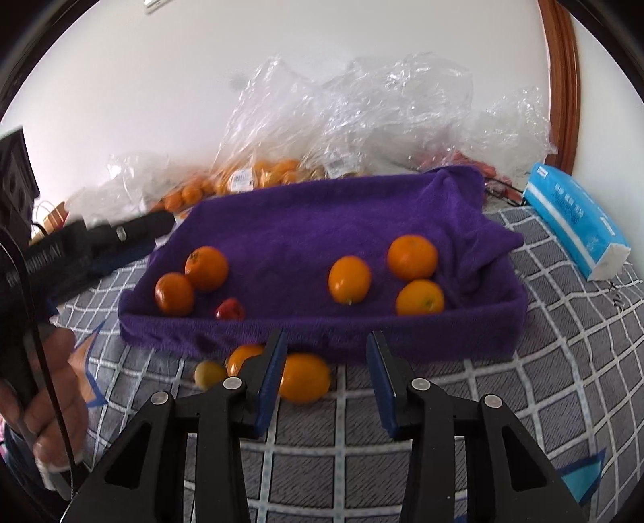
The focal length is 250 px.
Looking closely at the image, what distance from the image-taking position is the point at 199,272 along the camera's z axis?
200mm

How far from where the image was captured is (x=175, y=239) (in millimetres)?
252

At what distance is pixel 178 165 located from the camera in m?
0.36

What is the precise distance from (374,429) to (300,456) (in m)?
0.05

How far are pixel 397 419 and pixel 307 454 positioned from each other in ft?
0.27

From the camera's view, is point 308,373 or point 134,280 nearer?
point 308,373

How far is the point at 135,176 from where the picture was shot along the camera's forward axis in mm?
270

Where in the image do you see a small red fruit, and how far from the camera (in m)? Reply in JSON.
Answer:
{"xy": [230, 310], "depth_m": 0.176}

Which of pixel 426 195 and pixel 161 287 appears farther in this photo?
pixel 426 195

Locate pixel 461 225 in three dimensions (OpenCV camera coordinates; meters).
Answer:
(0.128, -0.047, 0.209)

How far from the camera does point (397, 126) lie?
10.52 inches

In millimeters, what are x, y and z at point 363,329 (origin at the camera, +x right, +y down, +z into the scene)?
(21, 31, 138)

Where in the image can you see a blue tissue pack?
(576, 225)

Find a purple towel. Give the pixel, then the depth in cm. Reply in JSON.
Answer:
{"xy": [322, 225], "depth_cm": 27.3}

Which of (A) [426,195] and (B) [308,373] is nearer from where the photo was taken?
(B) [308,373]

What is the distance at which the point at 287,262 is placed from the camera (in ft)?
0.77

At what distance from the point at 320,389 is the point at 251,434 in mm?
77

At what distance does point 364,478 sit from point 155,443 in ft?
0.36

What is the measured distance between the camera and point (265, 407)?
0.07 meters

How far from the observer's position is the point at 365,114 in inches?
10.75
